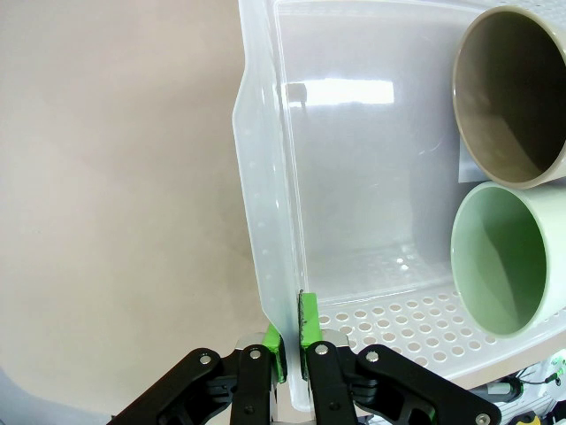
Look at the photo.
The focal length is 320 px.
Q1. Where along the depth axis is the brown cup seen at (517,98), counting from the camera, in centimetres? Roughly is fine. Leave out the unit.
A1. 16

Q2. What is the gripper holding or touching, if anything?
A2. The gripper has its fingers on either side of the edge of a translucent plastic bin.

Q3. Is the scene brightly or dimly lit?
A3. Brightly

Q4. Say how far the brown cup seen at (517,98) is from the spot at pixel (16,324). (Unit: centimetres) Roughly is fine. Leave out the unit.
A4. 49

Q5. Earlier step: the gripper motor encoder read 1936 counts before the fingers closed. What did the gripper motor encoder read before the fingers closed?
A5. The encoder read 1936 counts.

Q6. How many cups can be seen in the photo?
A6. Two cups

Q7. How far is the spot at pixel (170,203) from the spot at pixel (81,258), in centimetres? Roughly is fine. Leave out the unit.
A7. 9

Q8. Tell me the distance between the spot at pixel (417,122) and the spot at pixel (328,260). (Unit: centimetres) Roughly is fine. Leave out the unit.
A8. 11

